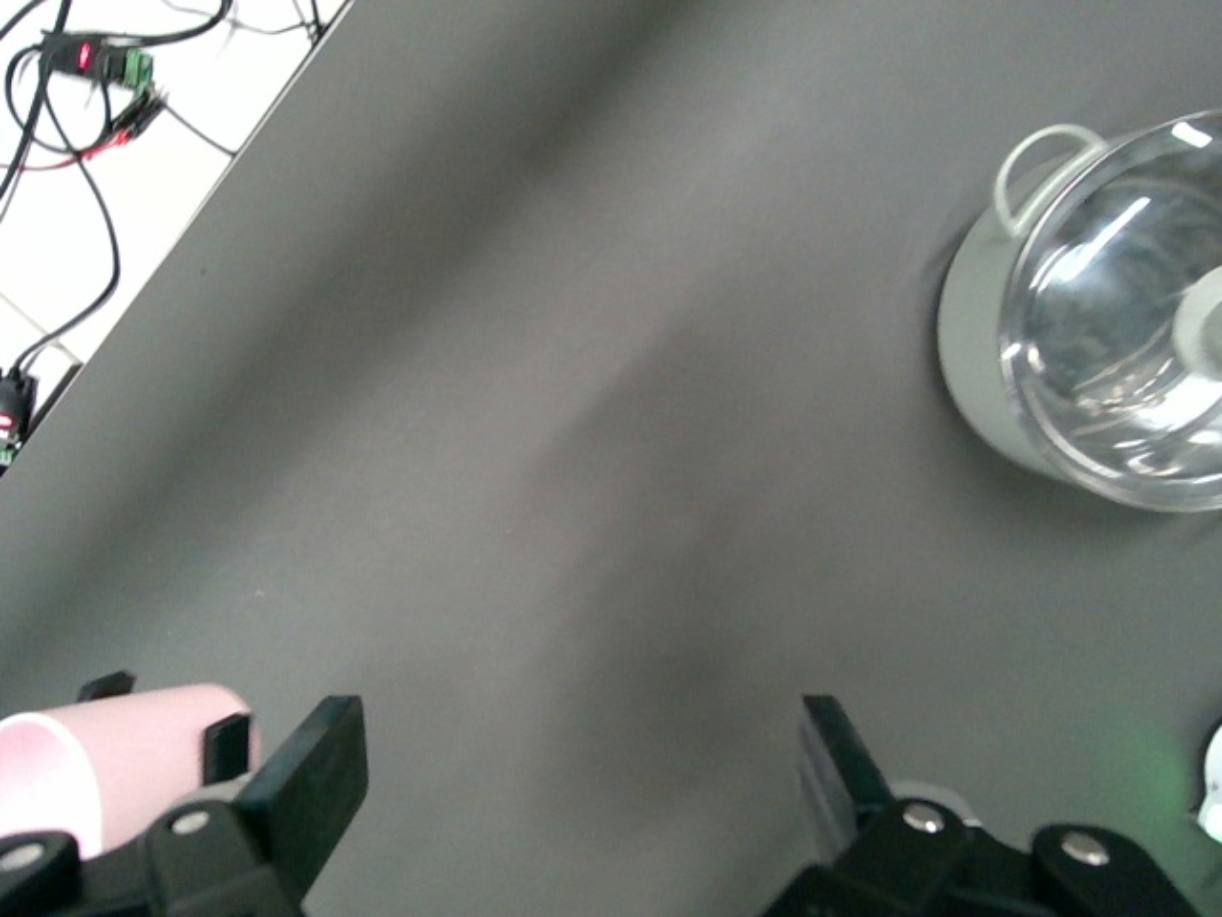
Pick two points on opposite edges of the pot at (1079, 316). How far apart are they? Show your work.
Actual size: about 22.0 cm
Opposite edges: (1079, 127), (1079, 484)
Apparent size = 484 - 127 = 357 px
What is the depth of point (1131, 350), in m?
0.56
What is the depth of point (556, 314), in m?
0.61
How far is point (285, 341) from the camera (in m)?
0.63
